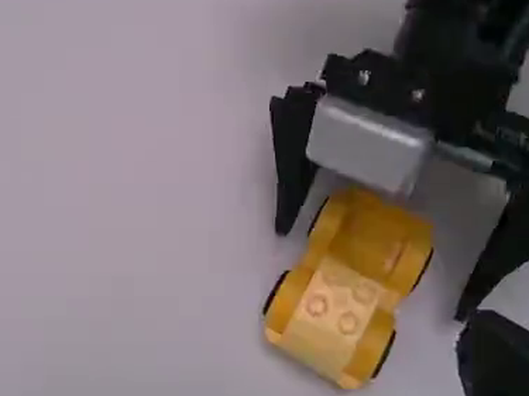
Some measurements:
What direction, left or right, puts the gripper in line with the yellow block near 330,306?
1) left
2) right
2
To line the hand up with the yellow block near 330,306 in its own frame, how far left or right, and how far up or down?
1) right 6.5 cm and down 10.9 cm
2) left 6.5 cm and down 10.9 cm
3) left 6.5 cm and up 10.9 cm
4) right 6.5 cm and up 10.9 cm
1
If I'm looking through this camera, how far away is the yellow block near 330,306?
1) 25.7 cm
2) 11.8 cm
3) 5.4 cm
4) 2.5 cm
1
